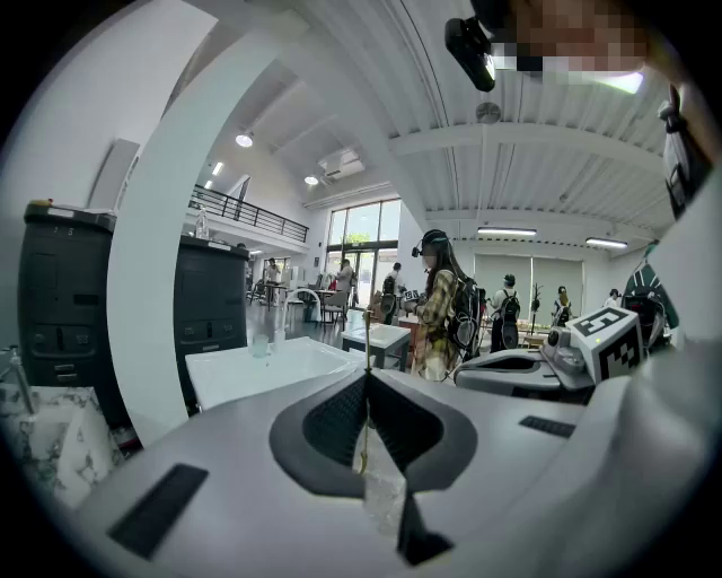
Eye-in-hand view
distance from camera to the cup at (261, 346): 0.7 m
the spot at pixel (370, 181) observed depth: 5.3 m
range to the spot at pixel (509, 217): 2.3 m
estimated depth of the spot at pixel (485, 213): 2.5 m
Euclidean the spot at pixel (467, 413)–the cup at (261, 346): 0.9 m
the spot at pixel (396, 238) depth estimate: 5.5 m
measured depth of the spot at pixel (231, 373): 0.6 m
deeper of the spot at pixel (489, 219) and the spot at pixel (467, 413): The spot at pixel (489, 219)
